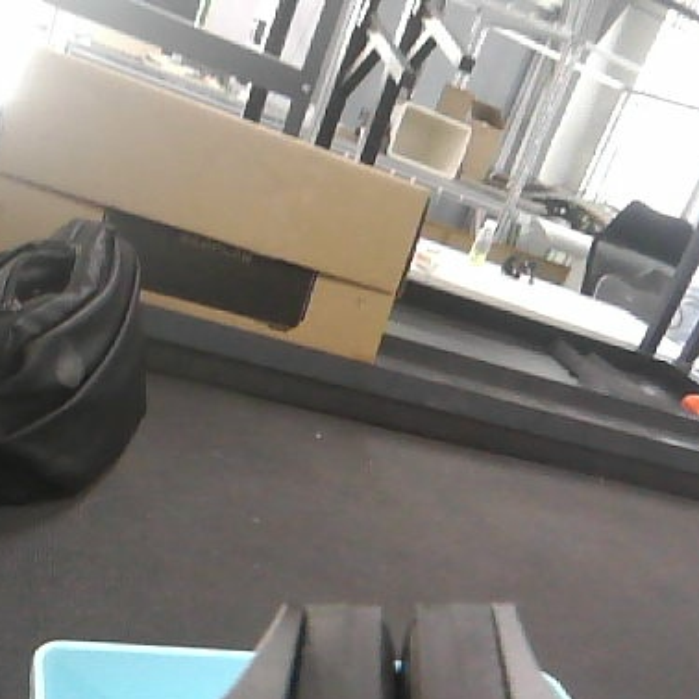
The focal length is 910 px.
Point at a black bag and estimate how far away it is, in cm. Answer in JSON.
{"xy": [34, 402], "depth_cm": 71.1}
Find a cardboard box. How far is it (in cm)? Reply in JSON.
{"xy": [95, 143], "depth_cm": 100.3}
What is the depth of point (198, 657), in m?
0.505
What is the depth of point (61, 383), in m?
0.689
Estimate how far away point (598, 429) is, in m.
1.292
